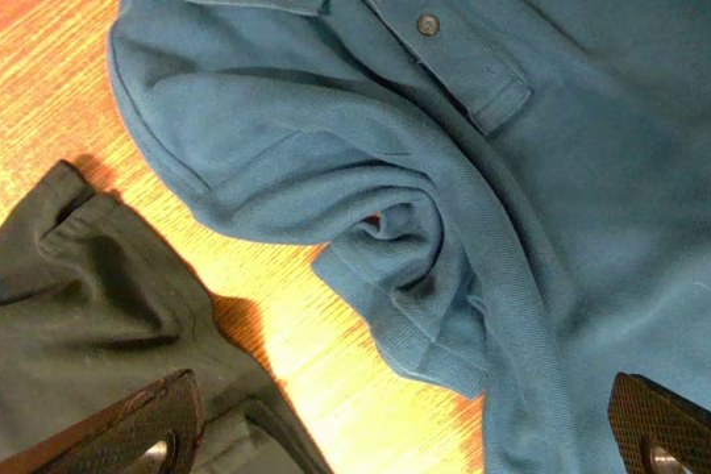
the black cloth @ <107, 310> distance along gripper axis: 0.127 metres
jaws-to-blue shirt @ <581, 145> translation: 0.092 metres right; 0.018 metres up; 0.167 metres forward
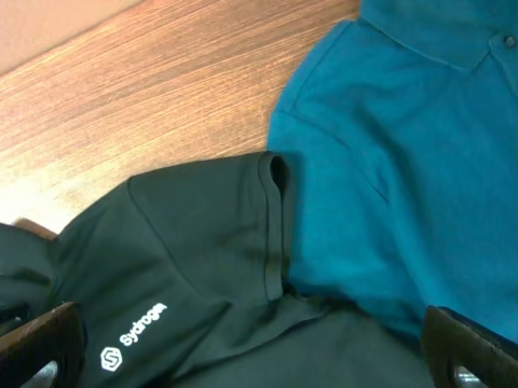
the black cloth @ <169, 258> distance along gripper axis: 0.220 metres
